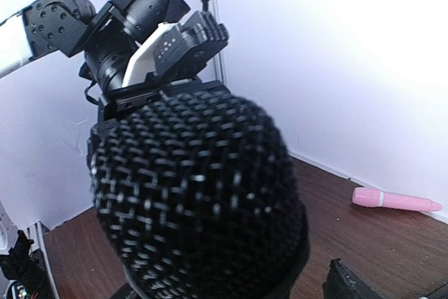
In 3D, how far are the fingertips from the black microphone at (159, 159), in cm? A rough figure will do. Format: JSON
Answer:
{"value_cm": 7}
